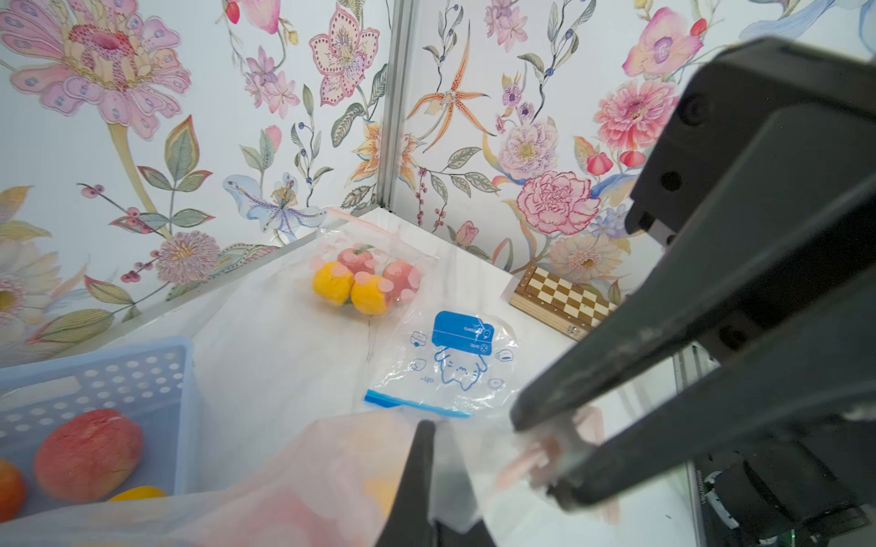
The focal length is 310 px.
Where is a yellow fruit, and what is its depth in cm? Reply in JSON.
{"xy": [333, 280], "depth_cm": 46.6}
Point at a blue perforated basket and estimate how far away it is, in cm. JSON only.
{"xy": [135, 380], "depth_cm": 31.5}
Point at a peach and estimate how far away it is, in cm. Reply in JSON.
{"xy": [89, 454], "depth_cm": 25.7}
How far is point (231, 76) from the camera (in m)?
0.44
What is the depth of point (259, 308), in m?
0.47
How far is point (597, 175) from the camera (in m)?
0.58
